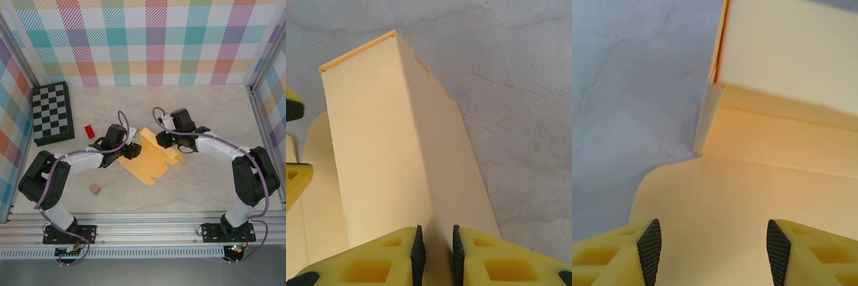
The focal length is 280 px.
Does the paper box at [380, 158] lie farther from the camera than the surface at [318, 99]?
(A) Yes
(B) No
B
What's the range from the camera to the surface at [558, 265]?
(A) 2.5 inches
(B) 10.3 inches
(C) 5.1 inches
A
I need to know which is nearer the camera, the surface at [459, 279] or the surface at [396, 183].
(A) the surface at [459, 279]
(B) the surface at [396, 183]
A
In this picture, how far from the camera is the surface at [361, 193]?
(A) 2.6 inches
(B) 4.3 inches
B
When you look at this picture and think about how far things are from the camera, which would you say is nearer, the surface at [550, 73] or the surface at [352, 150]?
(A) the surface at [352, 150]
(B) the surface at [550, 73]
A
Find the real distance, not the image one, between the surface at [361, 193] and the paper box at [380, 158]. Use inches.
0.6 inches
